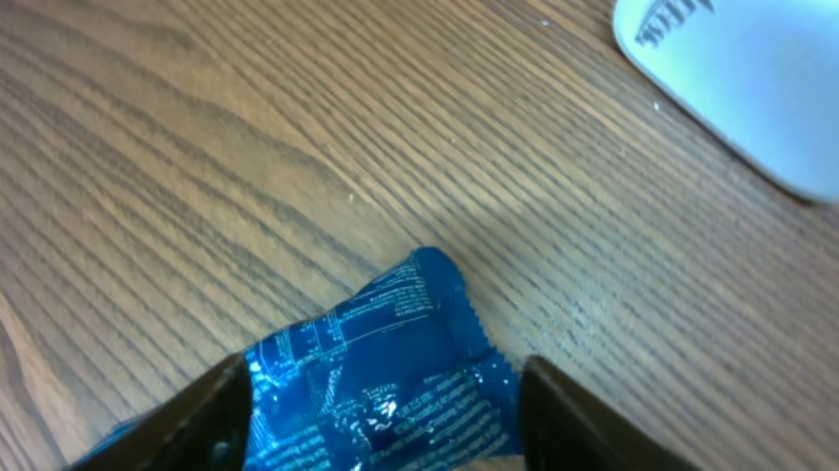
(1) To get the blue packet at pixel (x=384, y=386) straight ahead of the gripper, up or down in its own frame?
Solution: Down.
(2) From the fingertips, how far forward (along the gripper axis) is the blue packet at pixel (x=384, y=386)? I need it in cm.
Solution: Approximately 2.2cm.
